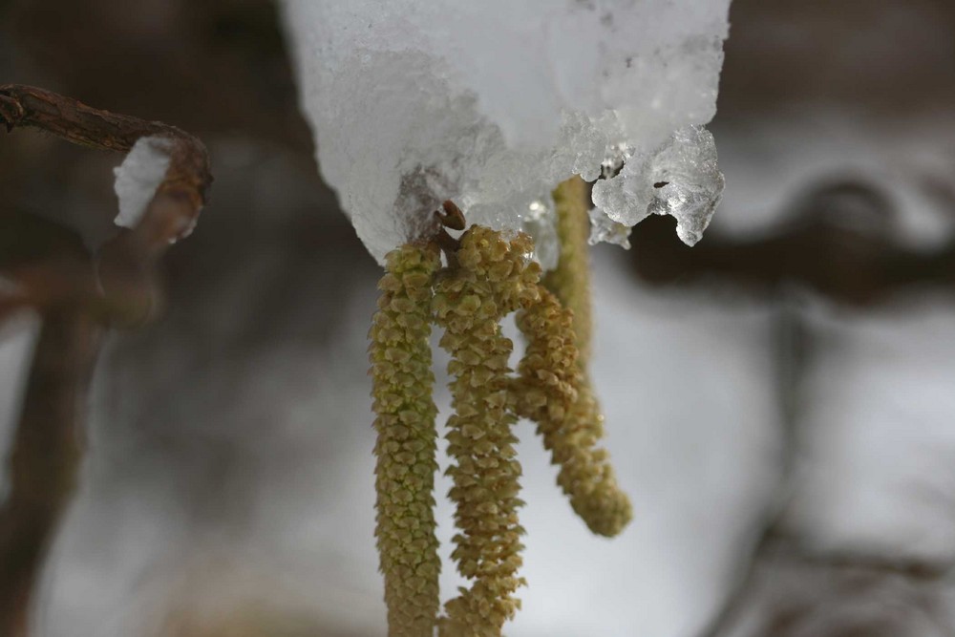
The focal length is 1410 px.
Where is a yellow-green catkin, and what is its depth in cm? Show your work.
Pixel: (569, 374)
Edges: (555, 191), (595, 532)
Size in pixels = sqrt((595 - 555)**2 + (532 - 191)**2) = 343 px
True size ~ 3.4 cm
Distance = focal length * true size / size in pixels = 1410 * 3.4 / 343 = 14.0 cm
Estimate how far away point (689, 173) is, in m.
0.126
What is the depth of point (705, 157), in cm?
12.6
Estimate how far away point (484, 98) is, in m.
0.120
